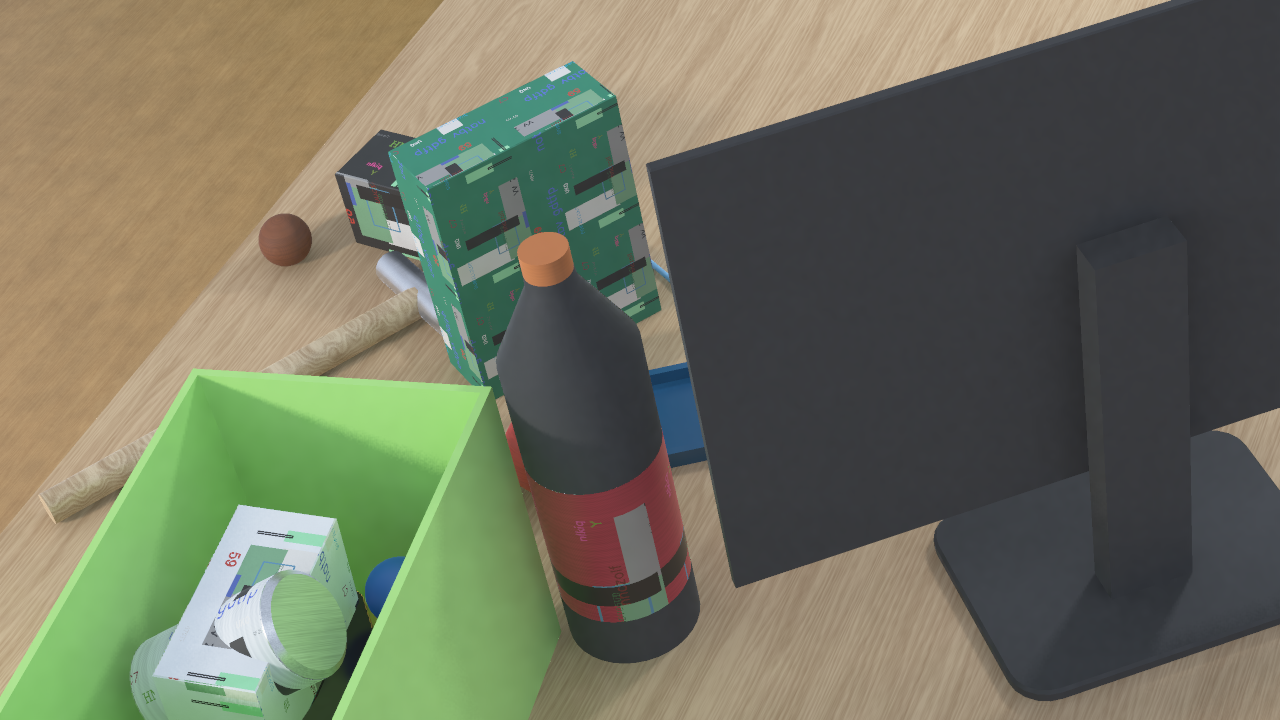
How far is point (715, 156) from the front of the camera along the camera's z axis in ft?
3.905

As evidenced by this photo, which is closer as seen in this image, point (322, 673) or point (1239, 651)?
point (322, 673)

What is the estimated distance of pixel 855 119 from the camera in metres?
1.201

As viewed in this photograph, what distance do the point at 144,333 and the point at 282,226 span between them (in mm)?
1423

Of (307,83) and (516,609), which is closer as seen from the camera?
(516,609)

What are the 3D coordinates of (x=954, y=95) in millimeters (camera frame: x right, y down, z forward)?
(164, -138, 1209)

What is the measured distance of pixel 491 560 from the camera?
1.396 metres

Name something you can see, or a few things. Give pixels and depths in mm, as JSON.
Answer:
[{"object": "ball", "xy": [285, 239], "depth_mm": 1844}]

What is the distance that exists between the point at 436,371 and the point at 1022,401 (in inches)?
21.21

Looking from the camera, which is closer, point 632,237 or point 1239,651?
point 1239,651

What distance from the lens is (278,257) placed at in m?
1.850

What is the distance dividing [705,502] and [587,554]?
0.182 m

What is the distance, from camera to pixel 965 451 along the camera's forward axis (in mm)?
1373

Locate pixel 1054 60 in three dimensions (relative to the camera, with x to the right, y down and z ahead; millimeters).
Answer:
(217, -157, 1213)

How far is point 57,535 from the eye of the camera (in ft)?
5.504

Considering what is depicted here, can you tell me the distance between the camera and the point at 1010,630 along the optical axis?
56.97 inches

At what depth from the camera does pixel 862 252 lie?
125.7 centimetres

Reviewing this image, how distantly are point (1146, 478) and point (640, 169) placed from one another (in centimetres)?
62.8
